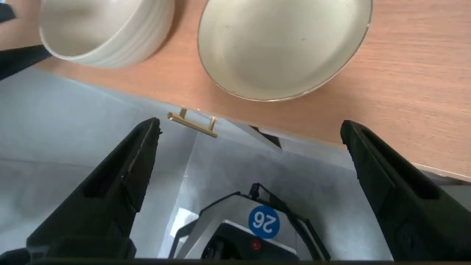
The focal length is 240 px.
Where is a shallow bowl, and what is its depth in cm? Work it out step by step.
Pixel: (283, 44)
Endpoints: (199, 50), (356, 50)
Apparent span = 356 - 199 = 157 px
True span ≈ 13.1 cm
Depth = focal length * true span / apparent span = 240 * 13.1 / 157 = 20.0 cm
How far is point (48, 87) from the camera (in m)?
0.471
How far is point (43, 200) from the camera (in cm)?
54.0
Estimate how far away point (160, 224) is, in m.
1.046
